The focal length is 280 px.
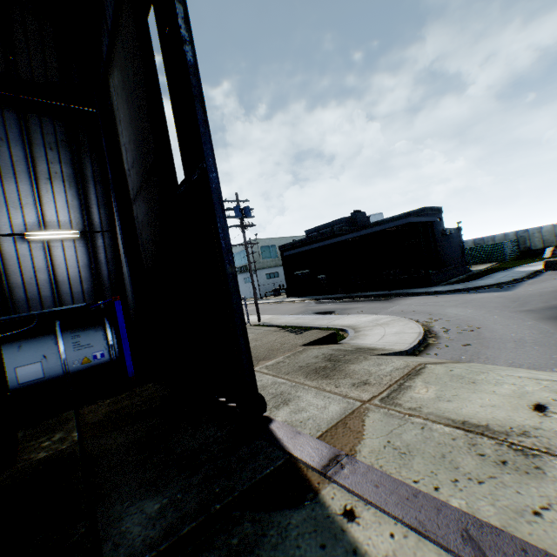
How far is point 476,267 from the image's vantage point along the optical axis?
1270 inches

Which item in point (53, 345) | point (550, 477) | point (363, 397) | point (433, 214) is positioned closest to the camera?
point (550, 477)

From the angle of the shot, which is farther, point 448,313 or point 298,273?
point 298,273

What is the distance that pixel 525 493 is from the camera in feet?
9.62

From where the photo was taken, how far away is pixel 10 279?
10688 mm

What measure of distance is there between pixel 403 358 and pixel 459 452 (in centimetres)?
456

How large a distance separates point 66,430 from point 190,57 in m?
8.59

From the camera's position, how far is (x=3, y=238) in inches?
411

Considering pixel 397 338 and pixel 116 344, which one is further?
pixel 397 338

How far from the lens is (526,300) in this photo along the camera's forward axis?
13.8 metres

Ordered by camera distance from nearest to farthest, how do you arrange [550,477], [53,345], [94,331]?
[550,477] → [53,345] → [94,331]

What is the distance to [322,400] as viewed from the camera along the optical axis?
19.0 ft

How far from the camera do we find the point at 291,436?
4.63 m

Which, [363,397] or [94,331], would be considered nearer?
[363,397]

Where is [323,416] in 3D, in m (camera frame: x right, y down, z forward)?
(0.83, 2.56, 5.17)

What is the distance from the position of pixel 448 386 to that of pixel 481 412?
0.98 metres

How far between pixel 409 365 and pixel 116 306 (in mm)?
9484

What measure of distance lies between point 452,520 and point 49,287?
14294 millimetres

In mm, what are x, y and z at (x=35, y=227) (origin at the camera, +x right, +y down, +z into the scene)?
(-9574, -2004, 10961)

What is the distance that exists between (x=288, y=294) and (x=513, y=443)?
1338 inches

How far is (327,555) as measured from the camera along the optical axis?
2664mm

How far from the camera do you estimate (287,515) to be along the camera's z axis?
3186mm

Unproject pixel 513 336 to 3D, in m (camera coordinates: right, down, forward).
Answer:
(7.86, 1.94, 9.34)
